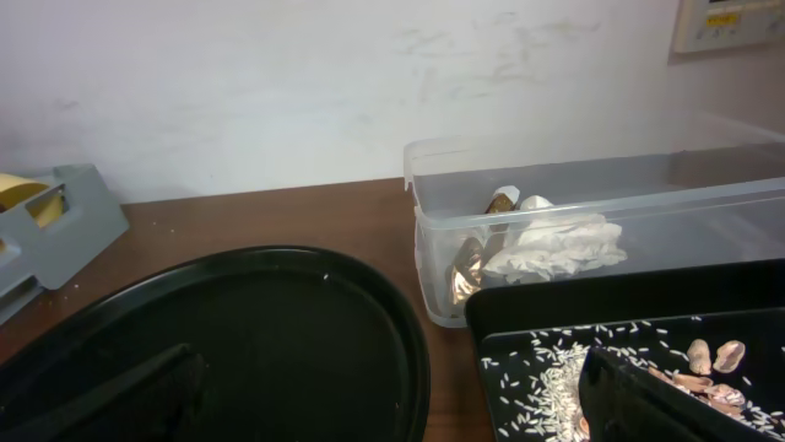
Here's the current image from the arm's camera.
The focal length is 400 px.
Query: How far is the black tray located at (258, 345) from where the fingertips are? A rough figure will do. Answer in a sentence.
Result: I'd put it at 0.28m.
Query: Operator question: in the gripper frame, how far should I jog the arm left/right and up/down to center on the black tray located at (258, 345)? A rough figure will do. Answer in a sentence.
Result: You'd move 0.11m left and 0.17m down.
